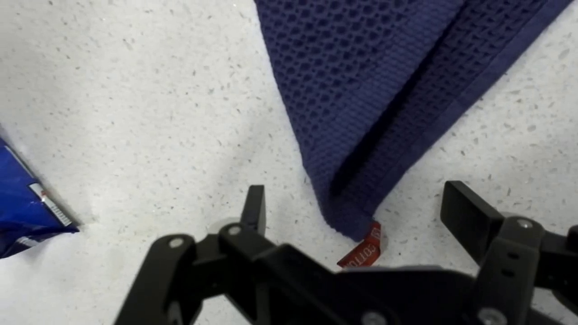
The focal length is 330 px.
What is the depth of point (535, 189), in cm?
15.8
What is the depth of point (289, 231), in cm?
20.7
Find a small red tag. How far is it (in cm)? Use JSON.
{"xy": [363, 251], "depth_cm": 19.0}
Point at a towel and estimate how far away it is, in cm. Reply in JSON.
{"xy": [324, 90], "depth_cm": 15.0}
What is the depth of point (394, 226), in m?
0.19
